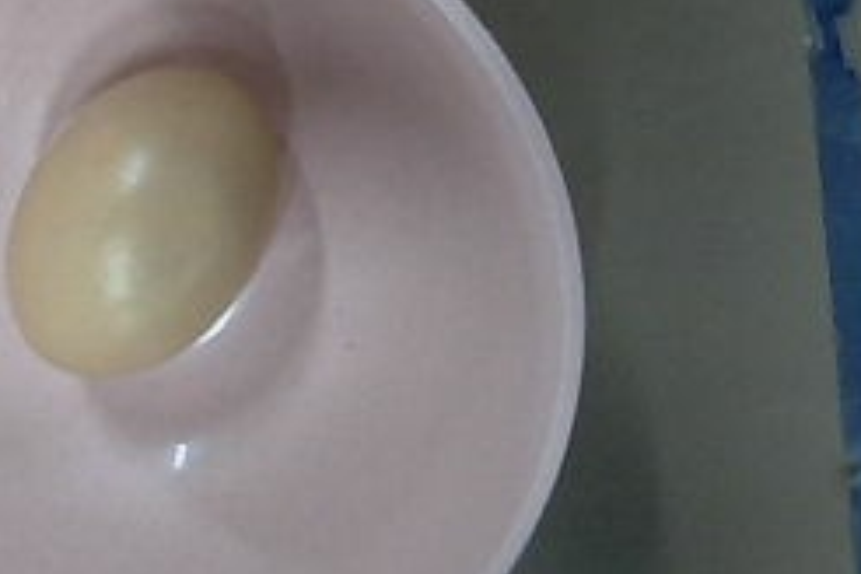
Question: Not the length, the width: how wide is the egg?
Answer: about 0.042 m

